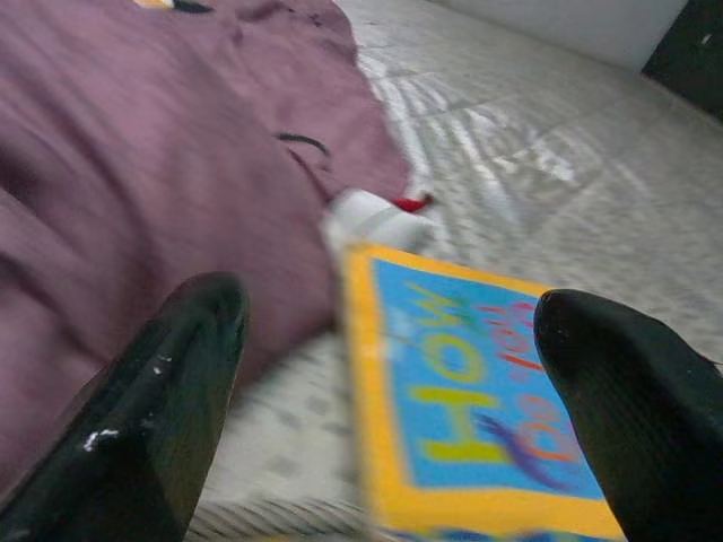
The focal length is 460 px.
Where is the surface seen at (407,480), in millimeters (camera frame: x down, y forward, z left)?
(83, 179, -18)

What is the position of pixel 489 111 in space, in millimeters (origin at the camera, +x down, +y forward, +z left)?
(-222, 641, -178)

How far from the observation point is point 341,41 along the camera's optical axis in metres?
0.590

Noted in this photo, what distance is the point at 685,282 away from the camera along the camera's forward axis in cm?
42.3

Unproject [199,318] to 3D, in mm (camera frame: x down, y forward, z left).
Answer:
(8, 76, 27)

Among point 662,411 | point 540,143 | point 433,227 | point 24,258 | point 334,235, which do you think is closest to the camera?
point 662,411

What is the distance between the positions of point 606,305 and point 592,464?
2.9cm

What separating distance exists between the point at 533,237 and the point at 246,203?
0.955ft

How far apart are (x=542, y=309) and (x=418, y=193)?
9.17 inches

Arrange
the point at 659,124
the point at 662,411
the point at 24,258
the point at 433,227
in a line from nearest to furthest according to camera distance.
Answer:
the point at 662,411 → the point at 24,258 → the point at 433,227 → the point at 659,124

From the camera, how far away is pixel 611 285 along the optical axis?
37.7 centimetres

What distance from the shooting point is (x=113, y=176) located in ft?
0.423

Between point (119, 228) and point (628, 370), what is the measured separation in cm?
12.4

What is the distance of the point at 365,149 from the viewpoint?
340mm

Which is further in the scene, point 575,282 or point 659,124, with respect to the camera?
point 659,124

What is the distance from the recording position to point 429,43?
84.7 centimetres

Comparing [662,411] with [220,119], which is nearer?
[662,411]

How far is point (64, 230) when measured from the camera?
0.121 meters

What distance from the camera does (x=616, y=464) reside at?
0.073 metres

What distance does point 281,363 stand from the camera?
217mm

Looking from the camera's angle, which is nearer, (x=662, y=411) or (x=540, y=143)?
(x=662, y=411)

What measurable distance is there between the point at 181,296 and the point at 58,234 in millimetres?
63

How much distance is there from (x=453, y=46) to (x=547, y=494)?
0.892 m
